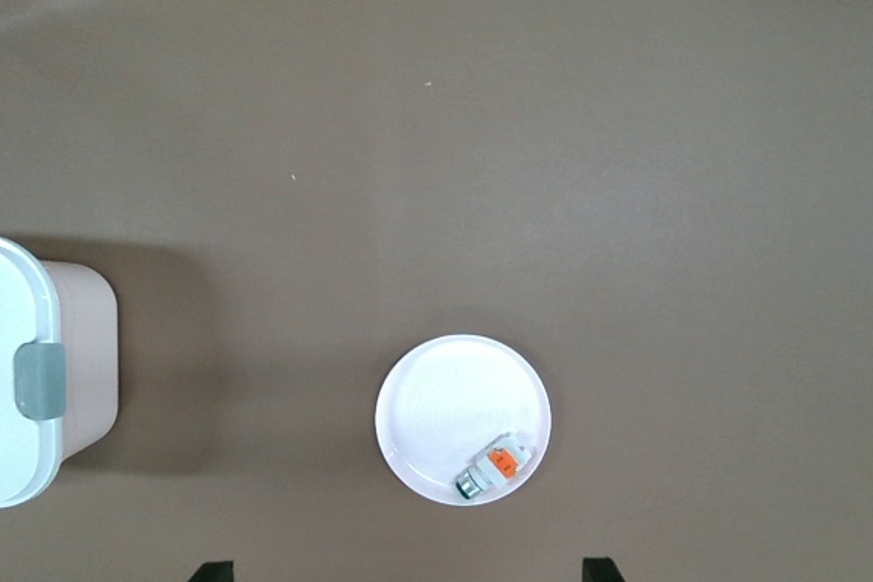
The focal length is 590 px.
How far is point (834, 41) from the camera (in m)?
0.570
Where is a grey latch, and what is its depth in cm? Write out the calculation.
Location: (40, 361)
Edge pixels: (39, 343), (39, 419)
Apparent span = 419 - 343 = 76 px
True span ≈ 6.3 cm
Distance from the camera = focal length · true span / apparent span = 590 · 6.3 / 76 = 48.9 cm
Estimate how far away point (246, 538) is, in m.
0.669
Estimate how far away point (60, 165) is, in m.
0.623
